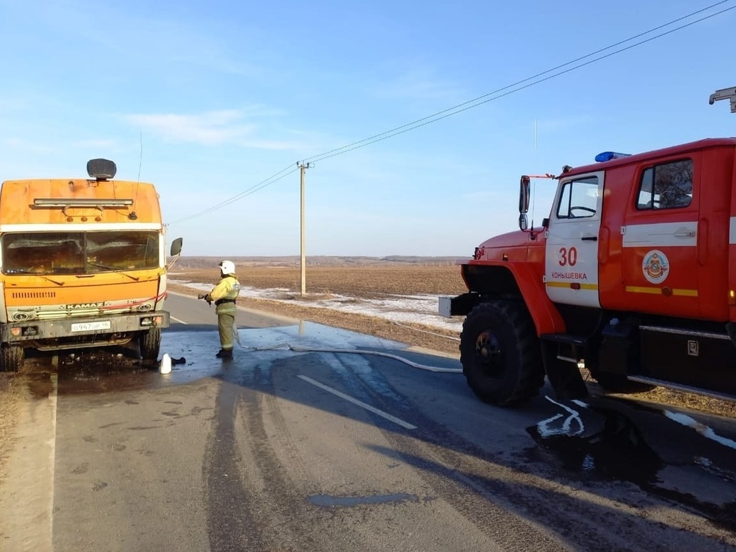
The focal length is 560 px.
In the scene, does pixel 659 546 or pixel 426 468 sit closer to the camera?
pixel 659 546

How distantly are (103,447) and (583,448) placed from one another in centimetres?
463

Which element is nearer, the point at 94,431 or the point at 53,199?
the point at 94,431

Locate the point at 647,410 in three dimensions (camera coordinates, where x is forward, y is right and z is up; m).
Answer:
(6.71, 3.38, -1.63)

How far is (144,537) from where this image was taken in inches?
146

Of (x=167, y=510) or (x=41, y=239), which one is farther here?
(x=41, y=239)

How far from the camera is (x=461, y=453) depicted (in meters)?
5.20

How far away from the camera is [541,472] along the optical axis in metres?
4.72

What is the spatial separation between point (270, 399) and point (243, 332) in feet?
23.4

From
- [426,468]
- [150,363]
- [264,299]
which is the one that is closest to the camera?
[426,468]

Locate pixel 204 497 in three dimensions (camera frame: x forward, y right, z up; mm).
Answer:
(4288, -1240, -1685)

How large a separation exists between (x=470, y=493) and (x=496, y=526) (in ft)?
1.78

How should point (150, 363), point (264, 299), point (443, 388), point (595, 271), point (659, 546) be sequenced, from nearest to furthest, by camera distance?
point (659, 546) → point (595, 271) → point (443, 388) → point (150, 363) → point (264, 299)

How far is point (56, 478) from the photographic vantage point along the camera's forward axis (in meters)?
4.72

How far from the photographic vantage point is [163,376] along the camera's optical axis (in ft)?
29.3

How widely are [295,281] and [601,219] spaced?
45.9 m

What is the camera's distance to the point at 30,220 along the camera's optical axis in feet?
28.5

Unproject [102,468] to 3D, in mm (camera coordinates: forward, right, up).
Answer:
(4935, -2311, -1680)

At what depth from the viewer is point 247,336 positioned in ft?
44.3

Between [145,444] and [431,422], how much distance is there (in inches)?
117

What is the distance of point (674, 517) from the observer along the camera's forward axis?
12.8ft

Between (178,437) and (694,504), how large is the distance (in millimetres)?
4658

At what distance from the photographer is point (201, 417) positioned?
6521 mm
